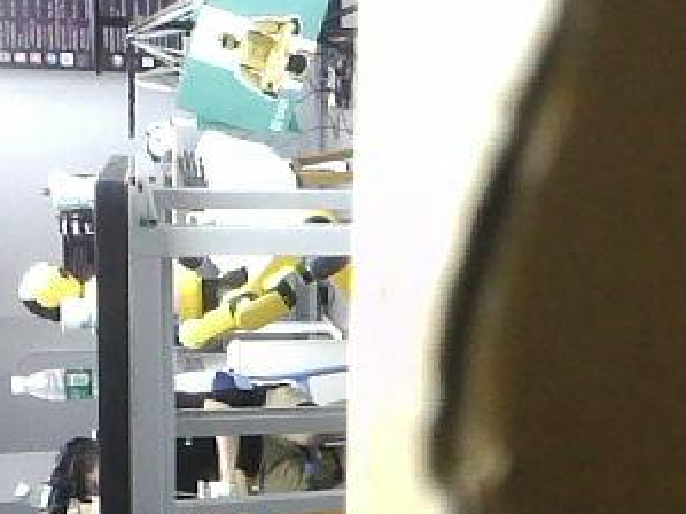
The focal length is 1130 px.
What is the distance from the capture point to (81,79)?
17.302ft

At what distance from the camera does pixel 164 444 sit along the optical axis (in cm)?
182.9

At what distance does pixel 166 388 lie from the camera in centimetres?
182.5

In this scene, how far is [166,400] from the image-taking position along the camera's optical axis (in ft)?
5.995

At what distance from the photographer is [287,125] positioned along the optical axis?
129.72 inches

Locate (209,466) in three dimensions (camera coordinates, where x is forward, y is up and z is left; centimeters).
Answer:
(349.8, -65.2, 41.2)

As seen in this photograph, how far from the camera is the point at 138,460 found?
1798 mm

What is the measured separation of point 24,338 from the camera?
5592 mm

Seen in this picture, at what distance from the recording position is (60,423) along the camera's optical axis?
5.715 metres

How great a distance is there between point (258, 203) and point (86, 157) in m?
3.303

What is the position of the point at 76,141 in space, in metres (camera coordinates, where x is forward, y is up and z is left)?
(5.338, 0.536, 1.234)

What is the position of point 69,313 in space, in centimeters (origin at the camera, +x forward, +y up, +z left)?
(309.1, -15.4, 73.9)

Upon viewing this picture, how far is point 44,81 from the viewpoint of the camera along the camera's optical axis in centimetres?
526.2
